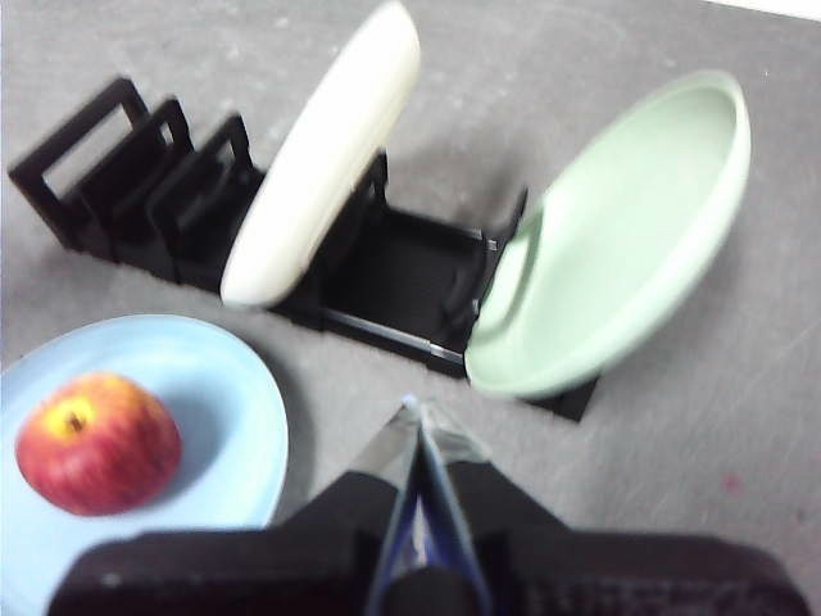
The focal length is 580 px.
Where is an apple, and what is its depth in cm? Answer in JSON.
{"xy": [98, 449], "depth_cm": 28.0}
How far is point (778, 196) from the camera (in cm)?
46.0
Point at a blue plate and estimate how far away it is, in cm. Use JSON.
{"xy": [212, 381], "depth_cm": 37.2}
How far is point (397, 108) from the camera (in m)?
0.310
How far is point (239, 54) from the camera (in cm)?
59.9
